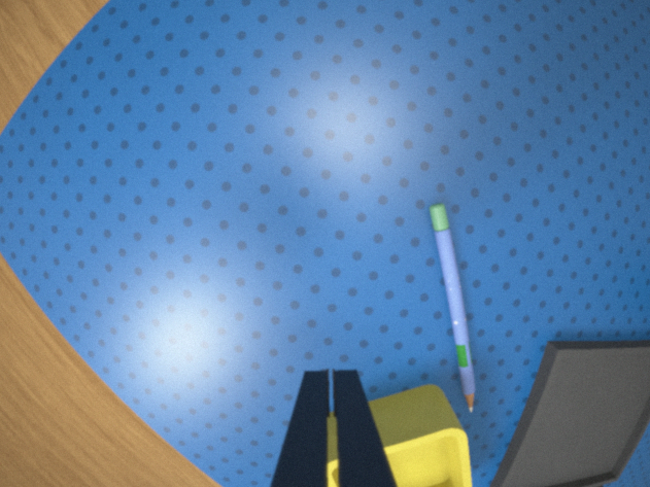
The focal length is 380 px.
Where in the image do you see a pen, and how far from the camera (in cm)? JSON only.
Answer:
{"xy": [454, 299], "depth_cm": 19.2}

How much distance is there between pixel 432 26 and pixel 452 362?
0.618 feet

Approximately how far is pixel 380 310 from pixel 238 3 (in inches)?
7.08

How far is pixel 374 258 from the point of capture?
195 millimetres

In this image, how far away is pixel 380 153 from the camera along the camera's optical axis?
0.185 metres

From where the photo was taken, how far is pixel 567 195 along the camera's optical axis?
7.50 inches

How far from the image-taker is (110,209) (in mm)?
186

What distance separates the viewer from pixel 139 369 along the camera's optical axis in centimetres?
20.5

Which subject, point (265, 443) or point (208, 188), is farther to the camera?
point (265, 443)

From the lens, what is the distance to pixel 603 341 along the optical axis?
21.0 centimetres

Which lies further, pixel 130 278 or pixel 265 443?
pixel 265 443

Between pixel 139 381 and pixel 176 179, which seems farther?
pixel 139 381

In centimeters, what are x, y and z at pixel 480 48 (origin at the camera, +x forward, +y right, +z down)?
(17.4, 8.3, -10.4)

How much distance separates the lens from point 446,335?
20.5 centimetres

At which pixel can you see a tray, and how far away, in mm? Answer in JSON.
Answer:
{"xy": [421, 462], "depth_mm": 220}

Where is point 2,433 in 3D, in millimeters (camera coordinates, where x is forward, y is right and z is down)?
(1268, -1643, 957)

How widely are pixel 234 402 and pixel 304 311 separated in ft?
0.242

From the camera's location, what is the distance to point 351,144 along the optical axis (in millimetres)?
183

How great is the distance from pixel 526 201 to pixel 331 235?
111mm
